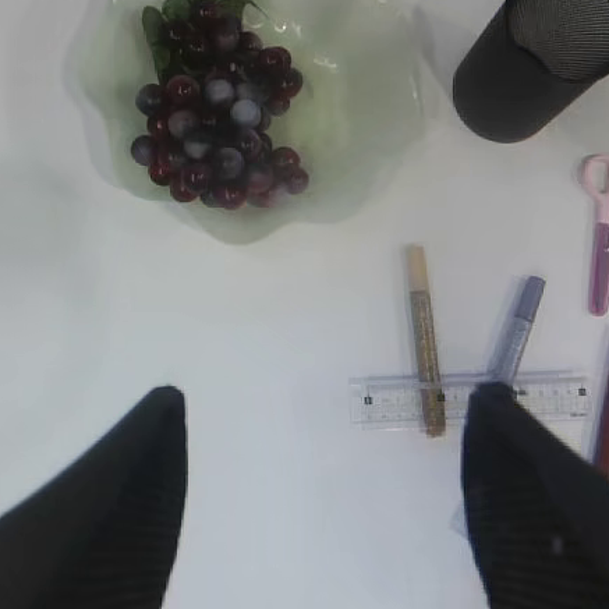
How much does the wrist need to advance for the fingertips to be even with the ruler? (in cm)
about 29.1 cm
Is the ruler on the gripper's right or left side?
right
